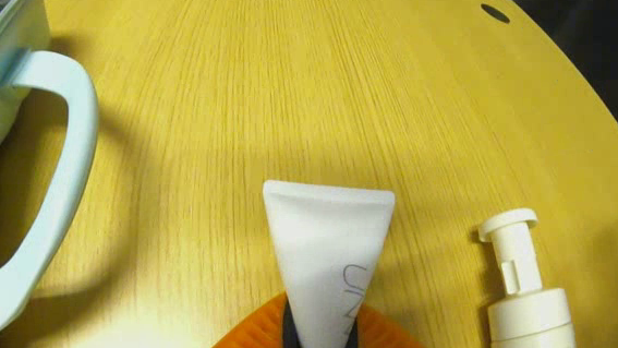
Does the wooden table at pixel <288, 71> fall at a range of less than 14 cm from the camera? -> No.
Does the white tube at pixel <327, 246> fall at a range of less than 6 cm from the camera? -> No.
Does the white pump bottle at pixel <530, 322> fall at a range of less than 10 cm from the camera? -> No.
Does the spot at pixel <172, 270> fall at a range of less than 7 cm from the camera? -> No.
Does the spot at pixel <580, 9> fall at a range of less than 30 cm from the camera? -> No.
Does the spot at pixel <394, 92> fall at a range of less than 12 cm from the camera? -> No.
